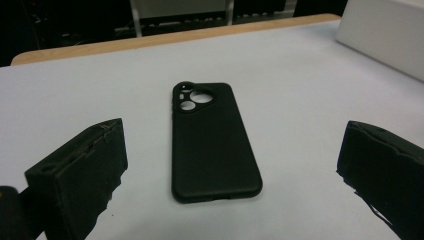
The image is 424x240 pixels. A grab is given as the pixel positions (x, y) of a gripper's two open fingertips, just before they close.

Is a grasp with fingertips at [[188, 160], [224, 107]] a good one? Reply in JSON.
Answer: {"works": false, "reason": "too_narrow"}

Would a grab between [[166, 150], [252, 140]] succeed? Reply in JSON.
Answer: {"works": true}

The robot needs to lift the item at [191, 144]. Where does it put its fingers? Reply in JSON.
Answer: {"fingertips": [[166, 132], [248, 128]]}

